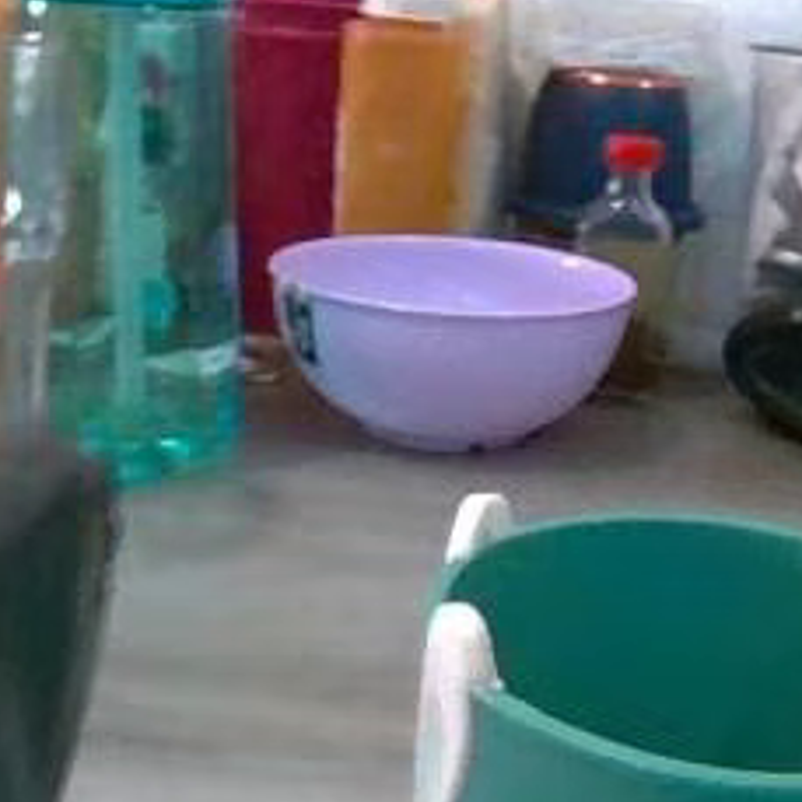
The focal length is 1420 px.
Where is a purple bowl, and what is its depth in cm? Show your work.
Location: (450, 341)
Opposite edges: (288, 343), (618, 343)
Size in pixels = 618 - 288 = 330 px
Real size ≈ 12.3 cm
Distance = focal length * real size / size in pixels = 1420 * 12.3 / 330 = 52.9 cm
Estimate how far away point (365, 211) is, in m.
0.632
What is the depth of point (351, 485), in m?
0.499
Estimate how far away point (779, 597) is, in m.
0.229
